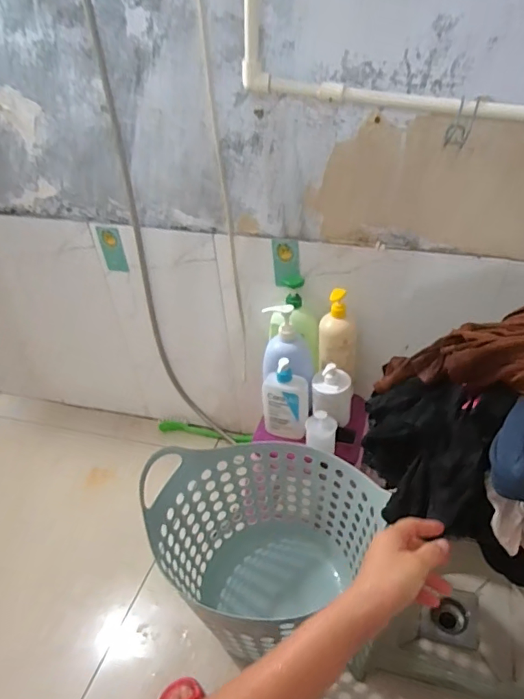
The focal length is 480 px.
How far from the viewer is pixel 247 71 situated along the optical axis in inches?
31.63

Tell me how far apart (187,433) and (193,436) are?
21 millimetres

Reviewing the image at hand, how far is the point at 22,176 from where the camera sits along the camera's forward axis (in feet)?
3.749

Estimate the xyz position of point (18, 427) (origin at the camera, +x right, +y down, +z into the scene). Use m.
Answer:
(-0.792, 0.267, 1.630)

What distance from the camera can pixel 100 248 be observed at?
118.3cm

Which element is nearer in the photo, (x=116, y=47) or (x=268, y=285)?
(x=116, y=47)

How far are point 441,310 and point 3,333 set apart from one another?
4.371 ft

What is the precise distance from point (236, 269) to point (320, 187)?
0.852ft

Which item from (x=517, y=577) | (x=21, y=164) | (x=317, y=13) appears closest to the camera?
(x=517, y=577)

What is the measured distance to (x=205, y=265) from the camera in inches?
44.61

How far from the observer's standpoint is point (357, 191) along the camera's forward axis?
37.14 inches

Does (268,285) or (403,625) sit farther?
(268,285)

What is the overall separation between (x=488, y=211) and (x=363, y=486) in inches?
22.52

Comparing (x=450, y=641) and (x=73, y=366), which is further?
(x=73, y=366)

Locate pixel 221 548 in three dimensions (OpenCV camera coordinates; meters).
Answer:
(-0.094, 0.465, 1.074)

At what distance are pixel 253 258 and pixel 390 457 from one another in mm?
624

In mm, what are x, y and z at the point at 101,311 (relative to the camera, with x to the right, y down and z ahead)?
(-435, -94, 1390)

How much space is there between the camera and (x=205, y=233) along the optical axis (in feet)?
3.577

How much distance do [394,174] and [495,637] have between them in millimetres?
955

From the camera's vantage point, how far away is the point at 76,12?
0.921 meters

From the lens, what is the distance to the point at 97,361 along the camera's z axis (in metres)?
1.591

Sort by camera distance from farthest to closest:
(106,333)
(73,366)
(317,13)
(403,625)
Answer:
1. (73,366)
2. (106,333)
3. (403,625)
4. (317,13)

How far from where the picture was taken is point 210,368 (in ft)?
4.374
